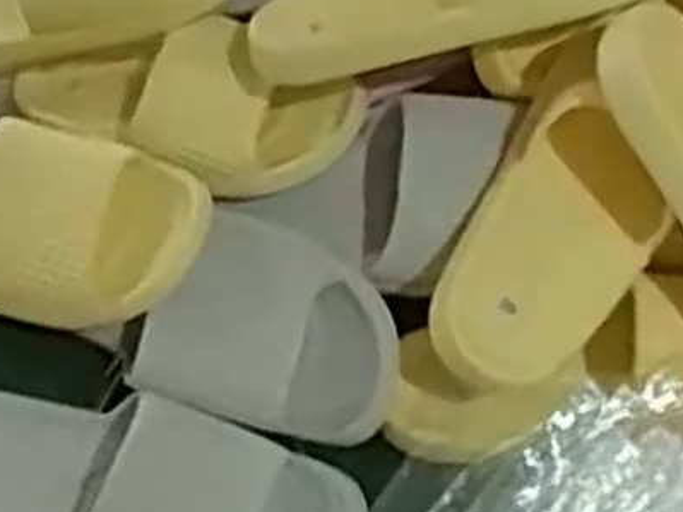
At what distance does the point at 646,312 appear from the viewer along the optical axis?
2.247 ft

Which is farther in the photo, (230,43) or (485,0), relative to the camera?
(230,43)

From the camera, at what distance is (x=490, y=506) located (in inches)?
25.66

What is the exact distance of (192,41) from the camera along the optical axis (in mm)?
745

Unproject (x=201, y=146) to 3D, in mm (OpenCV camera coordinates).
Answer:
(-86, -67, 776)

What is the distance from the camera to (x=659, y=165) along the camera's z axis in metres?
0.672

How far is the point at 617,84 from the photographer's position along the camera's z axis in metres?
0.657

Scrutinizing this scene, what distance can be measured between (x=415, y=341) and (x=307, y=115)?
0.147m

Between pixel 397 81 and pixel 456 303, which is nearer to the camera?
pixel 456 303

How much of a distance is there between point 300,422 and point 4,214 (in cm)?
20.7

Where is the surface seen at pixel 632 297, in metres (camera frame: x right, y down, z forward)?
(0.157, 0.023, 0.684)

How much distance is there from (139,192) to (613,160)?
10.15 inches

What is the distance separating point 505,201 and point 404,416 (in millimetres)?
133

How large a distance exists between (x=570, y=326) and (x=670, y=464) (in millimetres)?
89

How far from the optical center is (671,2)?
65.9 cm

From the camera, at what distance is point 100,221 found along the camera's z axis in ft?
2.291

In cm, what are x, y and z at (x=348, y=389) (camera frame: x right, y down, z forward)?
(0.4, 7.5, 69.5)

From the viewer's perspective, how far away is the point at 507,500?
25.59 inches

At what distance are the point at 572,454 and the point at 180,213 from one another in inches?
9.90

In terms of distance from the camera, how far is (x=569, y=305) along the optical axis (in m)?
0.673
